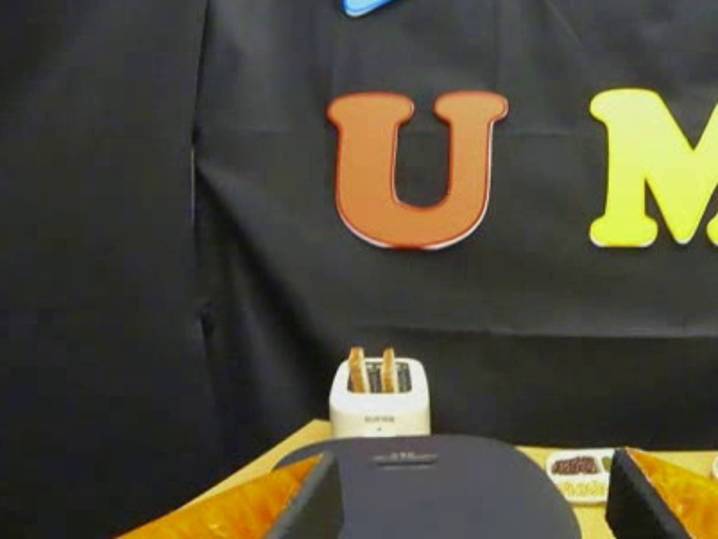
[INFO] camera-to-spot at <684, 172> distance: 76.6 cm
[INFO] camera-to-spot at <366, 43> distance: 94.6 cm
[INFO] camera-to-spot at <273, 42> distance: 99.7 cm
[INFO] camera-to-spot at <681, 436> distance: 79.8 cm
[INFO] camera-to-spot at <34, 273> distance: 80.3 cm
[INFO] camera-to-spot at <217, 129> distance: 102.9 cm
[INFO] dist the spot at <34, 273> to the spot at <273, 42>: 63.0 cm
